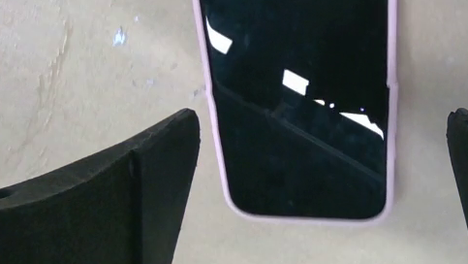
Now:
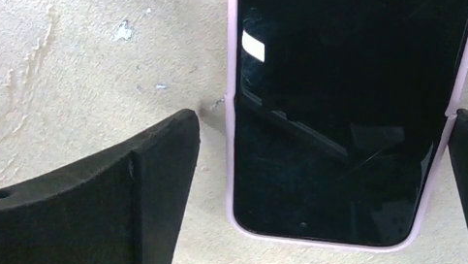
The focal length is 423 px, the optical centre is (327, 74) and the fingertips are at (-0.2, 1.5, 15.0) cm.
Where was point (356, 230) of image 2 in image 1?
[336, 205]
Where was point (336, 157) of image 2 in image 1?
[306, 137]
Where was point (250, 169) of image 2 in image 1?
[236, 153]
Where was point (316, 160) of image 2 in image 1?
[289, 140]
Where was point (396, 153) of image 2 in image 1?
[358, 129]
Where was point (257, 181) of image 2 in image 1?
[243, 164]
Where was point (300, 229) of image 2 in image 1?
[288, 208]
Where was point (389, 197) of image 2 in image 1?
[358, 171]
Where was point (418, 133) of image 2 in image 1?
[374, 111]
